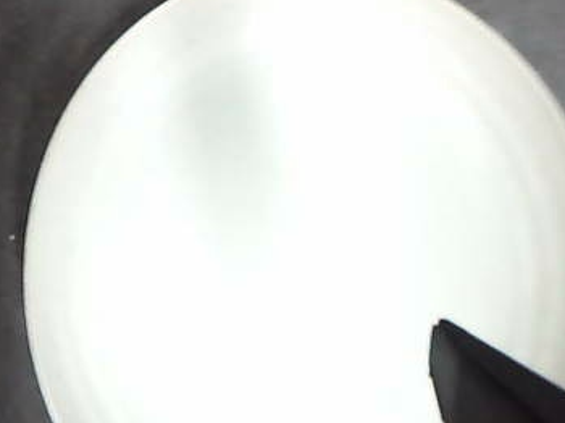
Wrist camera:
Would you need to slide right to line up with the white plate near (309, 167)?
Yes.
Still short of the white plate near (309, 167) after the jaws advance 9.8 cm straight ahead?
Yes.
